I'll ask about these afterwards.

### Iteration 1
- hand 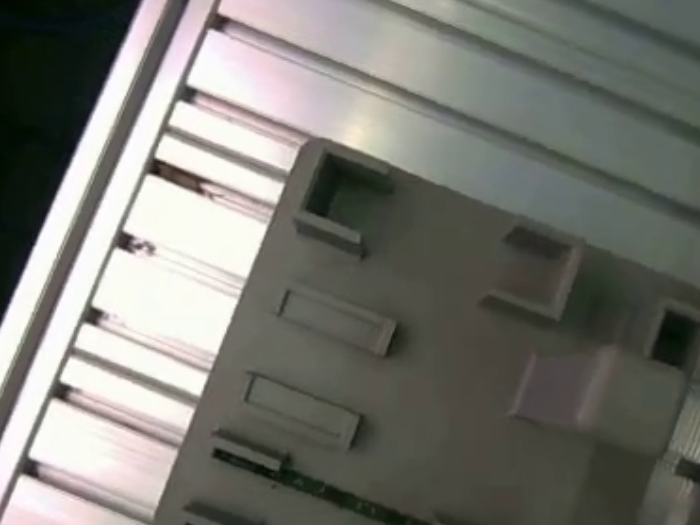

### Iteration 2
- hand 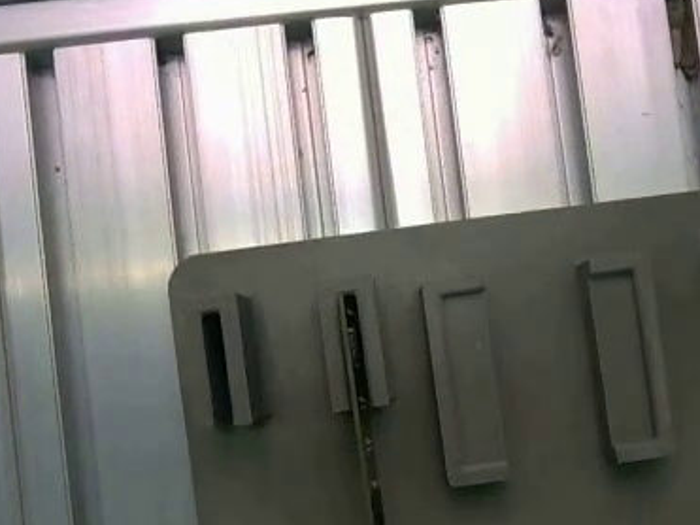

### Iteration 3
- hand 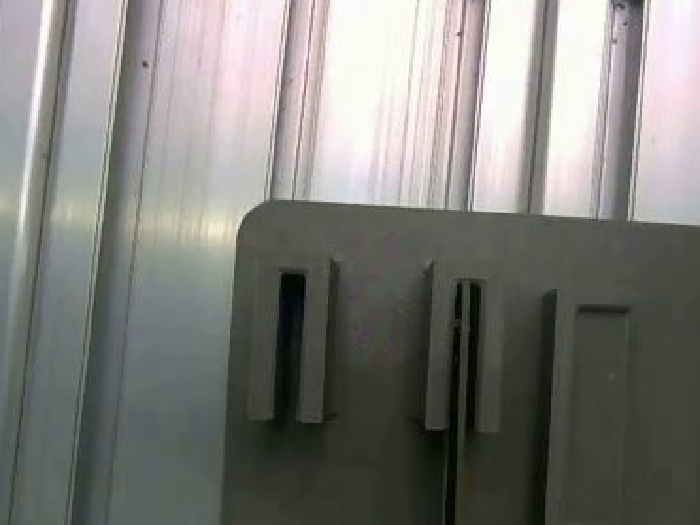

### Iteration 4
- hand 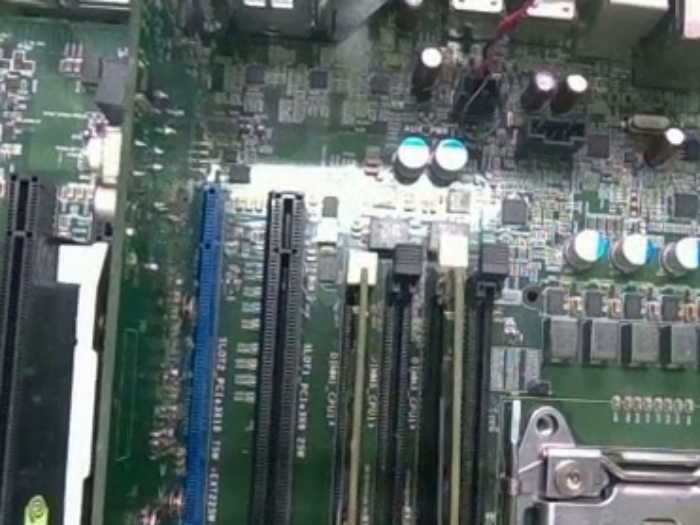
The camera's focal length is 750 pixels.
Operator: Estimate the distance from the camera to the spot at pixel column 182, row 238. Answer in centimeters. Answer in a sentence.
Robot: The spot at pixel column 182, row 238 sits about 15.6 centimeters away.
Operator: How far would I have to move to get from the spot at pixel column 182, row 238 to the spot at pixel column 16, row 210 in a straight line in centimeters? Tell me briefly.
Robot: Around 5.0 centimeters, point to point.
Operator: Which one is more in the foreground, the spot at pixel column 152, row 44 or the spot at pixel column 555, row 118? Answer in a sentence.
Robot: The closer one is the spot at pixel column 152, row 44.
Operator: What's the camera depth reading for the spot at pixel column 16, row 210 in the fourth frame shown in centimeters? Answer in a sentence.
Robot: It's 18.0 centimeters away.
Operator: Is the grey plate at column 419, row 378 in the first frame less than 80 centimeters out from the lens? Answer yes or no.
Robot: Yes.
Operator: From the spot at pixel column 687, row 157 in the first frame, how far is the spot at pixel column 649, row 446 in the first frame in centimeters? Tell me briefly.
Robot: Around 20.7 centimeters.
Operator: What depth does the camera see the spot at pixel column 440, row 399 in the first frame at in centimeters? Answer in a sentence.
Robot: Its depth is about 35.4 centimeters.
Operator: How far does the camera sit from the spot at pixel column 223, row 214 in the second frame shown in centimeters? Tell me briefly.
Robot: Approximately 23.1 centimeters.
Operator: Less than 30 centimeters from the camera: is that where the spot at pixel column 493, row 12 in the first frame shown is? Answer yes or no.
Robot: No.
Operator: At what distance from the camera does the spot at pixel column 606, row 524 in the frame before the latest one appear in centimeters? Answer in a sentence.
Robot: The spot at pixel column 606, row 524 in the frame before the latest one sits about 15.9 centimeters away.
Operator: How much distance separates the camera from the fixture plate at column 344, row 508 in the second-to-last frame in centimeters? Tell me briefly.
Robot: Depth: 17.0 centimeters.
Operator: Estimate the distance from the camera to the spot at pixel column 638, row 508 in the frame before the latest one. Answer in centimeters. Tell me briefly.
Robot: Somewhere near 16.6 centimeters.
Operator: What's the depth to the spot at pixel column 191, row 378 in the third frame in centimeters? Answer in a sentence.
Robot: The spot at pixel column 191, row 378 in the third frame sits about 18.1 centimeters away.
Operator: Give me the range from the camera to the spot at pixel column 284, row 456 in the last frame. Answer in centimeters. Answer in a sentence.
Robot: I'd say 17.7 centimeters.
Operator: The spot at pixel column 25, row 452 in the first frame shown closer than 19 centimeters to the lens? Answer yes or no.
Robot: No.
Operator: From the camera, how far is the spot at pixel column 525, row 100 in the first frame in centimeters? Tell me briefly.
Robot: 37.9 centimeters or so.
